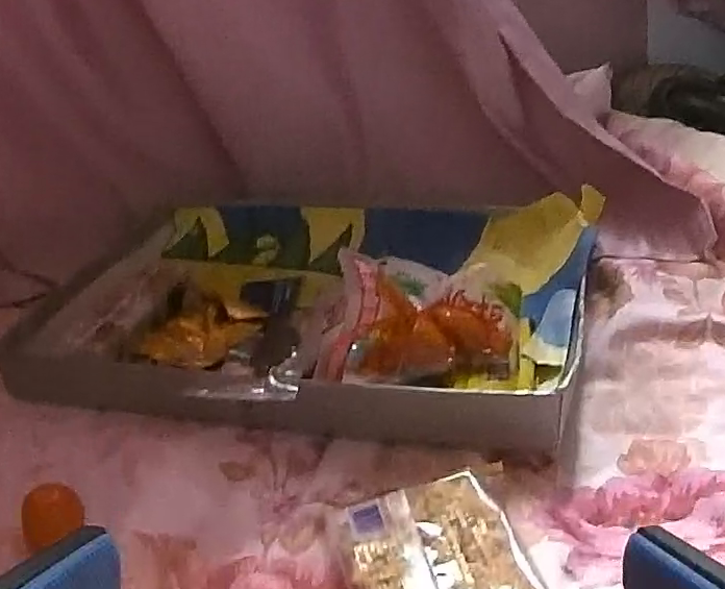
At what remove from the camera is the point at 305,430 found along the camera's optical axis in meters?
0.418

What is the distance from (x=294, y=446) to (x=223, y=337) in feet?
0.324

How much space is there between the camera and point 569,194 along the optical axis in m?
0.626

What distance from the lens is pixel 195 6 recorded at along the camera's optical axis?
582 mm

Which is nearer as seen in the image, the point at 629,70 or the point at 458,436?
the point at 458,436

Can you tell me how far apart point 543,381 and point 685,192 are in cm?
20.8

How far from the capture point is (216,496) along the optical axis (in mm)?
384

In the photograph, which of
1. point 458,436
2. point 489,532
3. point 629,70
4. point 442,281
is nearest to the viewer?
point 489,532

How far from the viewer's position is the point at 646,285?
1.633 ft

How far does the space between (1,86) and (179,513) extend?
422 millimetres

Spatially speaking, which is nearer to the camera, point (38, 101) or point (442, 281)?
point (442, 281)

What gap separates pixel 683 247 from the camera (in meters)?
0.533

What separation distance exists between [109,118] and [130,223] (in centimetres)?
10.1

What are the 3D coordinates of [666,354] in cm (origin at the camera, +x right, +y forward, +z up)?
(18.6, 45.2, -3.5)

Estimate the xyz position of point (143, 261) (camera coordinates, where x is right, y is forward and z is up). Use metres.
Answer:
(-0.183, 0.636, 0.029)

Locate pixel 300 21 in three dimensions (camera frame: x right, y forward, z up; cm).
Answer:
(-5.1, 61.9, 22.7)

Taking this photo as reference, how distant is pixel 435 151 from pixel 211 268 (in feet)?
0.699

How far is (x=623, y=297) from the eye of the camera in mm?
489

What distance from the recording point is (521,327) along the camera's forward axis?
0.428 meters

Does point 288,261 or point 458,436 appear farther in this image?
point 288,261

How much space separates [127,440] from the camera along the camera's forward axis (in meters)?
0.430

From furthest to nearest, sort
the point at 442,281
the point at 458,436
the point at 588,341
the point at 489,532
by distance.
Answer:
the point at 442,281 → the point at 588,341 → the point at 458,436 → the point at 489,532

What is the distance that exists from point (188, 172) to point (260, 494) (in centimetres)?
38.0
